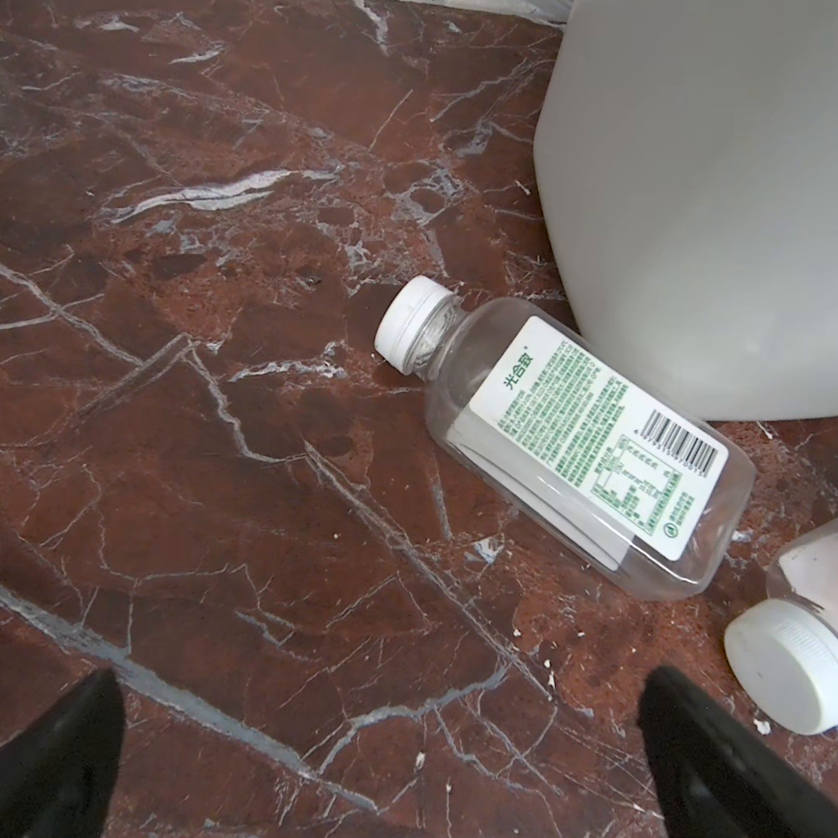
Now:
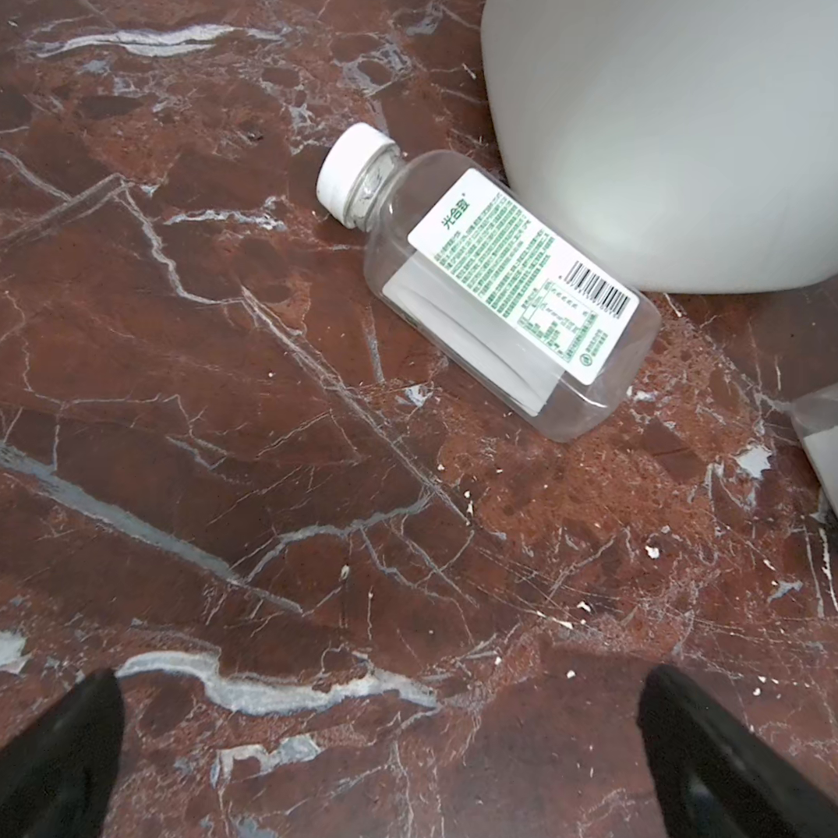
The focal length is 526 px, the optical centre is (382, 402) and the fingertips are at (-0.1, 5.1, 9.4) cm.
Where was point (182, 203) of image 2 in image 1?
[245, 358]
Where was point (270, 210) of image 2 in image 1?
[329, 356]
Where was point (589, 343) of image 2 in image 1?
[673, 509]
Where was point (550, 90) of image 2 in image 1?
[616, 236]
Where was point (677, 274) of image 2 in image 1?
[771, 406]
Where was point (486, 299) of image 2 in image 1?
[555, 466]
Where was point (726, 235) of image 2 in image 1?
[828, 369]
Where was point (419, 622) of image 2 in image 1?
[502, 820]
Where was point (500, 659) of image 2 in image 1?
out of view
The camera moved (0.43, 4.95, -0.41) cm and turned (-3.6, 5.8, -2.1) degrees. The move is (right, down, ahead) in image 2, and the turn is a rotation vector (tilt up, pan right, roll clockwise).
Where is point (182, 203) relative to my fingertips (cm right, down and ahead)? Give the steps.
Same point in image 1: (245, 358)
Lens distortion: small, but non-square pixels can throw off triangulation
Depth ≈ 24.9 cm
Right of the camera ≈ -9.5 cm
Down from the camera ≈ -8.8 cm
Offset = (right, down, depth) - fingertips = (-9.5, -8.8, 24.9) - (-0.1, 5.1, 9.4) = (-9.4, -13.9, 15.5) cm
If I closed now, would that point be between the fingertips? no
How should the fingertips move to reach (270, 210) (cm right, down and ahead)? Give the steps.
Same point in image 1: (329, 356)
Lens distortion: small, but non-square pixels can throw off triangulation
Depth ≈ 25.7 cm
Right of the camera ≈ -5.5 cm
Down from the camera ≈ -8.8 cm
Offset = (right, down, depth) - fingertips = (-5.5, -8.8, 25.7) - (-0.1, 5.1, 9.4) = (-5.4, -13.9, 16.3) cm
If I closed now, would that point be between the fingertips? no
